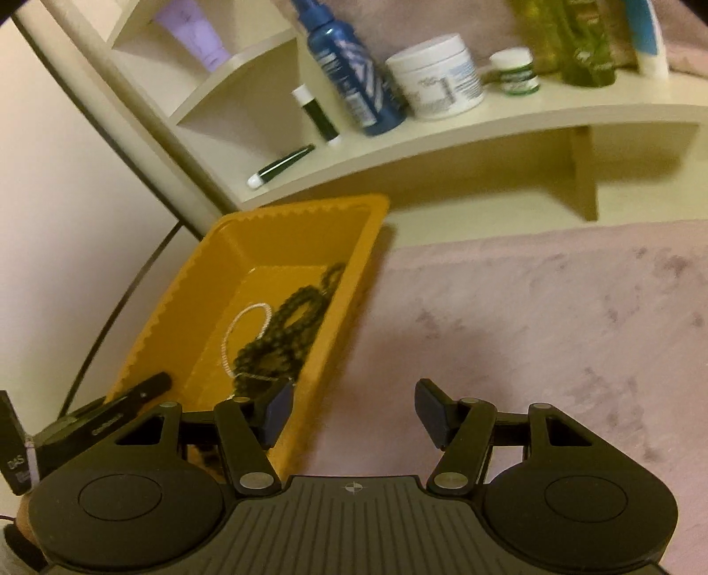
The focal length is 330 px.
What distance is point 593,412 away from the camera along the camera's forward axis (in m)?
0.135

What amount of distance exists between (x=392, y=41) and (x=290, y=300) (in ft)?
0.805

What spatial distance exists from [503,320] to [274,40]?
0.297m

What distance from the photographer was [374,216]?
9.98 inches

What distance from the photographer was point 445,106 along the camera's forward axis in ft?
0.662

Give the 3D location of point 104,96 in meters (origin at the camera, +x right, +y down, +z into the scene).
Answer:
(-0.350, -0.293, 0.307)

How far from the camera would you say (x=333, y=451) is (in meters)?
0.208

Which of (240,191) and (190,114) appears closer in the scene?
(190,114)

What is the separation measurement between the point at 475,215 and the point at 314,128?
19.9 centimetres

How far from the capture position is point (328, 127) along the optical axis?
28.4cm

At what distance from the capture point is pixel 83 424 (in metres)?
0.178

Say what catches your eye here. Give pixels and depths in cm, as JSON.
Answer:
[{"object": "pink fabric", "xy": [531, 319], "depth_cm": 18.9}]

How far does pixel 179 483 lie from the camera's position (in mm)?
51

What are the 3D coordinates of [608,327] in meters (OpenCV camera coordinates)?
(0.157, 0.016, 0.154)

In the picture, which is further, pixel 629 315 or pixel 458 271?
pixel 458 271

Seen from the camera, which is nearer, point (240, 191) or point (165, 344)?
point (165, 344)

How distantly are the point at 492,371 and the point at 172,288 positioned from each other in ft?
0.964

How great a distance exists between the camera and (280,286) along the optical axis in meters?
0.342
